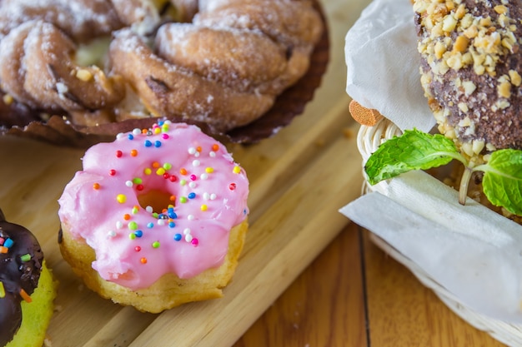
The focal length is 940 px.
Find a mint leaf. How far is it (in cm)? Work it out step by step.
Position in the image: (409, 155)
Edges: (364, 166), (454, 144)
Apparent span = √((454 - 364)² + (166 - 144)²) = 93 px
True span ≈ 3.3 cm
Depth = focal length × true span / apparent span = 940 × 3.3 / 93 = 33.4 cm
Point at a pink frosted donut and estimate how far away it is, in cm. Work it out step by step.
Position in the image: (152, 210)
Edges: (62, 251), (240, 168)
Apparent span = √((240 - 62)² + (251 - 168)²) = 196 px
True span ≈ 7.3 cm
Depth = focal length × true span / apparent span = 940 × 7.3 / 196 = 35.0 cm
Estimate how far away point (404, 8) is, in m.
0.390
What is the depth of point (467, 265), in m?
0.324
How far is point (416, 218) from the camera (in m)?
0.337
